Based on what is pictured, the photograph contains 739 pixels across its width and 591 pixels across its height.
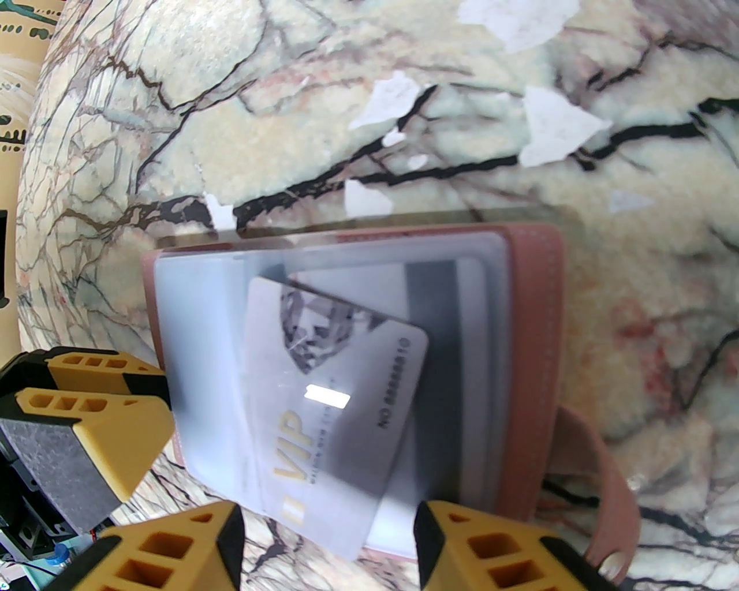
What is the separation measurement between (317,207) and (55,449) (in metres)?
0.128

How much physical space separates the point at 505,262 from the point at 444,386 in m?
0.033

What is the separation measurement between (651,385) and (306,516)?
0.117 metres

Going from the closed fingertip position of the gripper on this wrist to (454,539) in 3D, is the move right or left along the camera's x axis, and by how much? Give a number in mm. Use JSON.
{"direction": "right", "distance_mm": 22}

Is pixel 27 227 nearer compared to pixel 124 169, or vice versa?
pixel 124 169

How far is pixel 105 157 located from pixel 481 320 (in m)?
0.238

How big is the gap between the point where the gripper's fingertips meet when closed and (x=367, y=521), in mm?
28

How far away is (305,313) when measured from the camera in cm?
11.0

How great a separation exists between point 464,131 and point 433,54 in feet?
0.089

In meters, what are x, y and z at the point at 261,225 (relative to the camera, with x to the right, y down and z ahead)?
(-0.026, -0.026, 0.134)

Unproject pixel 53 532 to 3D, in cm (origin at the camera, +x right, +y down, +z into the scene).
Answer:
(-12.8, 10.7, 11.2)

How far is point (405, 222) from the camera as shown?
0.105 m

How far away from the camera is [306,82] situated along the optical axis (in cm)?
11.8

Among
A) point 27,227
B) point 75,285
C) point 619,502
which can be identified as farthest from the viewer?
point 27,227

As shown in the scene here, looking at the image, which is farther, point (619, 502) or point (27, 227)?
point (27, 227)

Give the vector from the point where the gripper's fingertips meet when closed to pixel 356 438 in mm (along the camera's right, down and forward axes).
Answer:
(4, -10, 15)

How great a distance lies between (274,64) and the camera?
0.124 m

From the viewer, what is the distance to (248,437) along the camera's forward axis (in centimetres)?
12.9

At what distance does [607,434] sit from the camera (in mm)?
78

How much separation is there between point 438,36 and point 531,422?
4.31 inches

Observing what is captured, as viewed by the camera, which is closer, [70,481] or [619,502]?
[619,502]

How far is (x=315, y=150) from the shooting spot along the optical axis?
11.9 cm

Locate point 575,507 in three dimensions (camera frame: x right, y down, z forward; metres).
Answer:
(0.070, 0.060, 0.082)

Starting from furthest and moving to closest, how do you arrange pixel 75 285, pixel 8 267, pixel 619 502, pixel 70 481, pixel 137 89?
pixel 8 267
pixel 75 285
pixel 137 89
pixel 70 481
pixel 619 502

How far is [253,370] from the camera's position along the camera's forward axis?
0.123 m

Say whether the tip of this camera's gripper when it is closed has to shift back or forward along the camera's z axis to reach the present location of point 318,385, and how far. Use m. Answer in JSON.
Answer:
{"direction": "forward", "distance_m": 0.020}

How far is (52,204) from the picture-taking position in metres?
0.280
